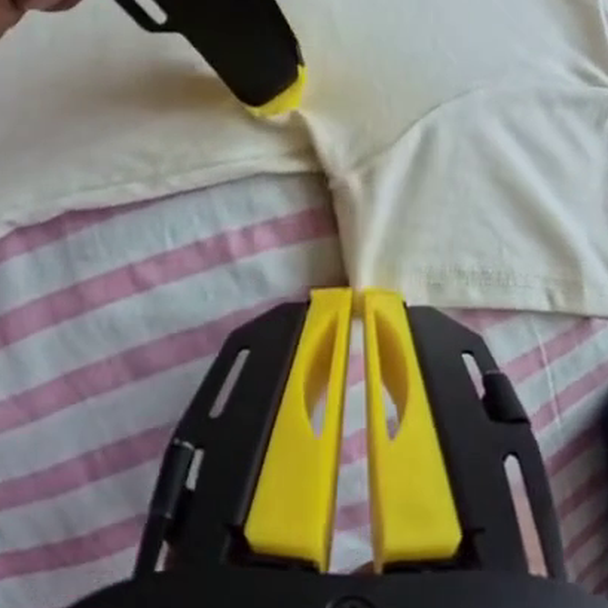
(1) If I'm looking through this camera, how far away is the spot at pixel (81, 144)? Reply in plain English.
Solution: The depth is 17.2 cm.
(2) Range to the spot at pixel (458, 140)? Reply in plain English.
Solution: The camera is 20.3 cm from the spot at pixel (458, 140).
(3) Could you tell me how far apart the spot at pixel (525, 269) and the spot at pixel (549, 34) really are? Reply in plain English.
Solution: Roughly 17.5 cm in a straight line.
